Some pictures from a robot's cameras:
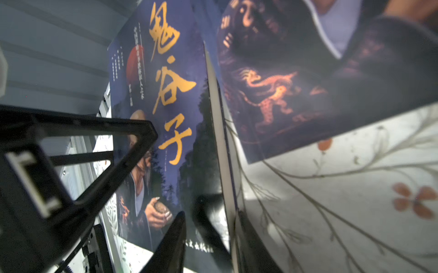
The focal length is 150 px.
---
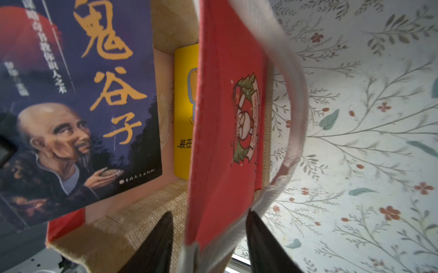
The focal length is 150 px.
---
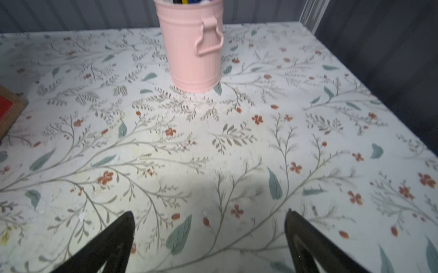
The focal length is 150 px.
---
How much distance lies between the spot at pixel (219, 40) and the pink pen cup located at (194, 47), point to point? 0.041 meters
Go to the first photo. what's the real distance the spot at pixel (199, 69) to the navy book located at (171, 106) 0.032 meters
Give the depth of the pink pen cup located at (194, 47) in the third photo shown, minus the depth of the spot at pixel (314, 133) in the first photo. 0.129 meters
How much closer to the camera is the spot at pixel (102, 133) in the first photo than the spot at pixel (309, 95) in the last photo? 0.178 meters
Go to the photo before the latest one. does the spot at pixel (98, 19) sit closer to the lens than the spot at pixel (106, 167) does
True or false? true
